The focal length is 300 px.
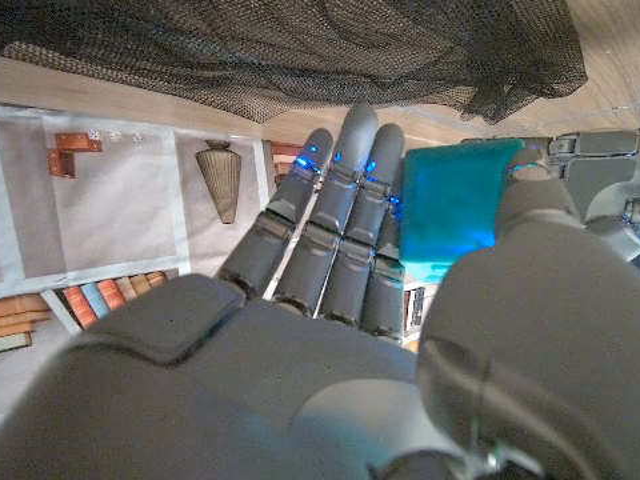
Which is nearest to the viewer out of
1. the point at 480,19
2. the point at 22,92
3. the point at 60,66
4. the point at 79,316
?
the point at 480,19

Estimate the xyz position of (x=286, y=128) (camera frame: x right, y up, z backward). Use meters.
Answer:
(-0.054, 0.174, -0.518)

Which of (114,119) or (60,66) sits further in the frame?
(114,119)

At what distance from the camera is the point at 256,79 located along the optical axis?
323mm

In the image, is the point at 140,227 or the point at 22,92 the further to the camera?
the point at 140,227

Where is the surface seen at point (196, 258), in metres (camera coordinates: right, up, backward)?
(-0.205, -0.029, -0.527)

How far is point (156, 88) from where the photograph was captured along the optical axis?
318 millimetres

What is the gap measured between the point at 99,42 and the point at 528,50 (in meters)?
0.371

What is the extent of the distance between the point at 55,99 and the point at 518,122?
677 mm

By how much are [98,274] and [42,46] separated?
29.5 centimetres

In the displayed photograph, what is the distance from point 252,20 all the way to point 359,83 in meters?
0.140

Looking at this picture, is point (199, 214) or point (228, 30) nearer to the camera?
point (228, 30)

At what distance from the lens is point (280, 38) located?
25.7 centimetres

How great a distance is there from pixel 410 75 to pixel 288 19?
0.150 m

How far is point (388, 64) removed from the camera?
0.296 metres

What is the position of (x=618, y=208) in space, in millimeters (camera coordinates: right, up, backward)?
(275, 27, -246)

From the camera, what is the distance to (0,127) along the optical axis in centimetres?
40.8

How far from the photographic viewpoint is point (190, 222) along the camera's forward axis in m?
0.520

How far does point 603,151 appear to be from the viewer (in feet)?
0.822

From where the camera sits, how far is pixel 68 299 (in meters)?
0.446

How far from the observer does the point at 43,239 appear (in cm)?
43.1

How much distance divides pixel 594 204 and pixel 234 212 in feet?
1.671

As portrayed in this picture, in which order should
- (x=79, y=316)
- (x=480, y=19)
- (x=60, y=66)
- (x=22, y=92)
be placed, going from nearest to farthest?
(x=480, y=19) < (x=60, y=66) < (x=22, y=92) < (x=79, y=316)
